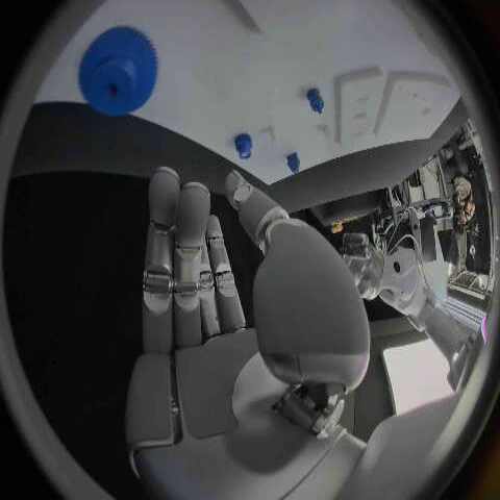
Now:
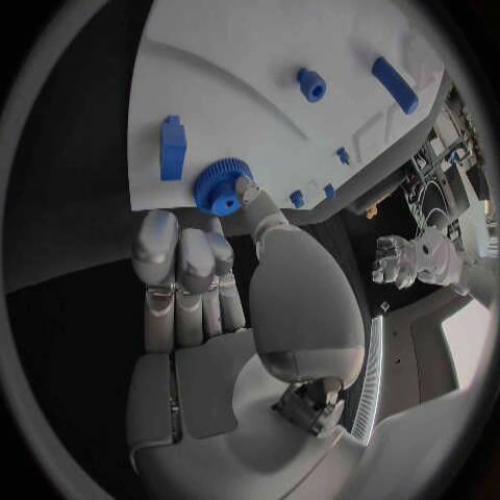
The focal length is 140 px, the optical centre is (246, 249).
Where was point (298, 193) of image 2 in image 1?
[246, 138]
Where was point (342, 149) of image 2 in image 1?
[316, 92]
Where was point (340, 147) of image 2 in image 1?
[314, 87]
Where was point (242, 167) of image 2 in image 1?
[139, 40]
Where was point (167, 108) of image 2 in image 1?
out of view
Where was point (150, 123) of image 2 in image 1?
out of view
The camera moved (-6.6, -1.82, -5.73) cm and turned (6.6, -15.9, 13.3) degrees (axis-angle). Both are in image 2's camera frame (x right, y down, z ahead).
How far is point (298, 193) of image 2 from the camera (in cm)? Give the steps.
Match in image 1: (246, 138)
Lens distortion: too large to triangulate
Estimated depth ≈ 21.5 cm
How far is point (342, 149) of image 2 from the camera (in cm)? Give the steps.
Match in image 1: (316, 92)
Lens distortion: too large to triangulate
Estimated depth ≈ 14.6 cm
